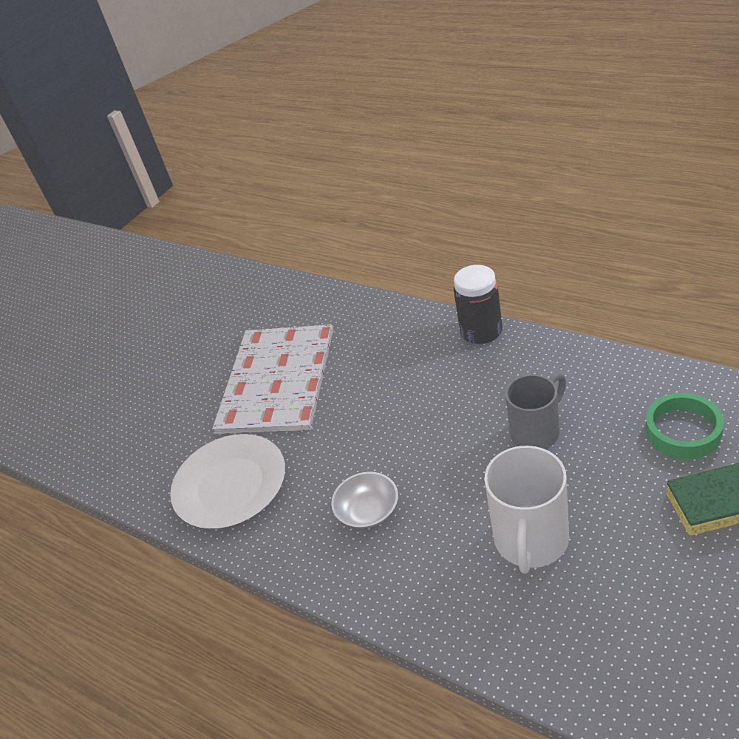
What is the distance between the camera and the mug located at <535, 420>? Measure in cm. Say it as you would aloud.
One hundred four centimetres.

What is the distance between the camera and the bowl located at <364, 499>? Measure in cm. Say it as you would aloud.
One hundred eight centimetres.

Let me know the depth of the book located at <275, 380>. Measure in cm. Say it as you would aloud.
One hundred twenty-seven centimetres.

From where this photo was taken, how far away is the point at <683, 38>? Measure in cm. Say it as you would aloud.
Three hundred forty-four centimetres.

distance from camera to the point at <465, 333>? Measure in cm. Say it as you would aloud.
One hundred twenty-five centimetres.

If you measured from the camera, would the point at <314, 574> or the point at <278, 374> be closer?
The point at <314, 574>.

